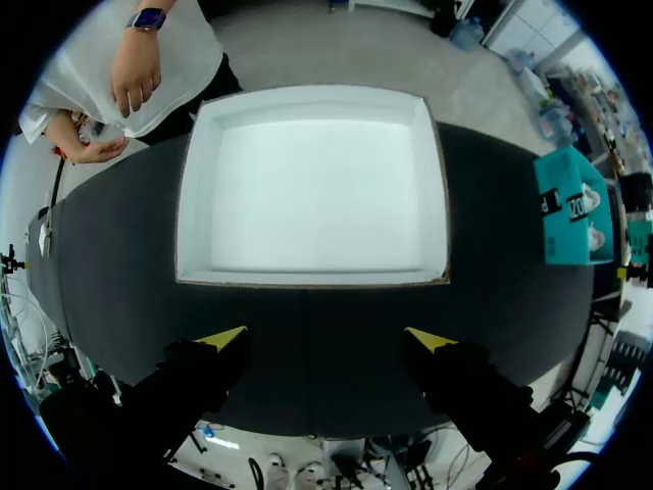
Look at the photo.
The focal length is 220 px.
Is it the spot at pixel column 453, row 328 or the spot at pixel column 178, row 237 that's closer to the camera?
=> spot at pixel column 178, row 237
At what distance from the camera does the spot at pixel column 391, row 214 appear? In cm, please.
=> 34.7
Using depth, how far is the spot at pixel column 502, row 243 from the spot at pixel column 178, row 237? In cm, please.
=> 59.0
